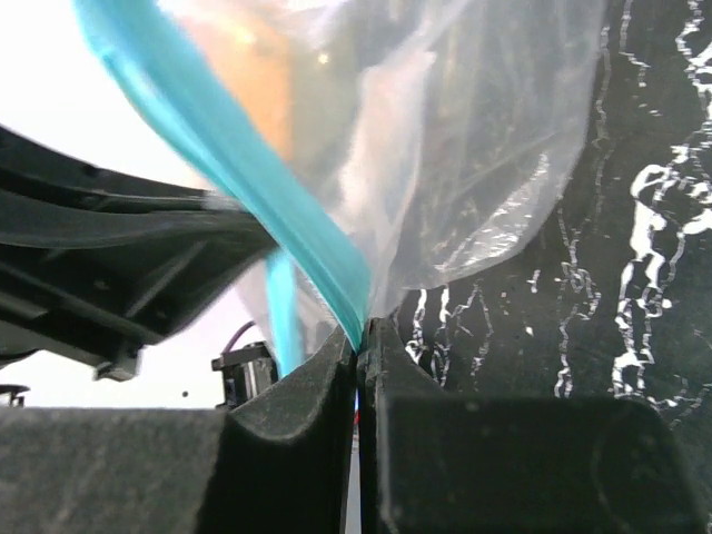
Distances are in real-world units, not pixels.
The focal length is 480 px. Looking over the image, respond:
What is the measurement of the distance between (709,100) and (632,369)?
14.4cm

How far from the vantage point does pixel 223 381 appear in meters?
0.49

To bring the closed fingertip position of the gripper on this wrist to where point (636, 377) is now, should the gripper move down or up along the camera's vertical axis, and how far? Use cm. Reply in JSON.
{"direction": "down", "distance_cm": 4.3}

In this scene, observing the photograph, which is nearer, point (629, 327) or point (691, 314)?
point (691, 314)

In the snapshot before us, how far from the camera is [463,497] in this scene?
0.03 metres

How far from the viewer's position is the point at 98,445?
3.3 cm

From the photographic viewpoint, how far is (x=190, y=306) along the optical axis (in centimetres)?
21.9

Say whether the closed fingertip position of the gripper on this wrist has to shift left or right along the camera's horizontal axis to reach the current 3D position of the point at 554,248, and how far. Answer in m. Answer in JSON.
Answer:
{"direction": "right", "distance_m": 0.128}

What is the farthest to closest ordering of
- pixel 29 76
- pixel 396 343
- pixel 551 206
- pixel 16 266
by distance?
pixel 29 76
pixel 551 206
pixel 16 266
pixel 396 343

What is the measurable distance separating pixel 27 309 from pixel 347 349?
0.456 ft

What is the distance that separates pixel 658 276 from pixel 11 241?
0.948ft

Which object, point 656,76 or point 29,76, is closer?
point 656,76

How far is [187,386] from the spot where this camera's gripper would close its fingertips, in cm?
41.1

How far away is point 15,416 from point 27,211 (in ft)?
0.57

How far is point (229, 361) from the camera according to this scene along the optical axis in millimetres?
497

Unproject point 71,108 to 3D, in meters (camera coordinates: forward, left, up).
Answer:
(0.639, 0.362, 0.203)

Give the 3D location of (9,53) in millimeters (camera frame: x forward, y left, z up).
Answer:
(606, 416, 256)

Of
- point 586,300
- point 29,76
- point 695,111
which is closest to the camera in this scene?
point 695,111

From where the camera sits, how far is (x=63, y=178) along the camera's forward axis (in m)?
0.20

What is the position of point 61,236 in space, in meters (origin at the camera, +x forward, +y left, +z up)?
(0.178, 0.105, 0.011)

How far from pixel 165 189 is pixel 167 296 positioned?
46 millimetres

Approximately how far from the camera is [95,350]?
0.677ft

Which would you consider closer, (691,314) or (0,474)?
(0,474)

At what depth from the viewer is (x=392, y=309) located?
0.48 meters

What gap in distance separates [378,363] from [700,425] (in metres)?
0.21

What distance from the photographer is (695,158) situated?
0.750 feet

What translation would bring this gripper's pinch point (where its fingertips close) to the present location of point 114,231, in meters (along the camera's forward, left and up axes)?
(0.036, 0.092, 0.032)
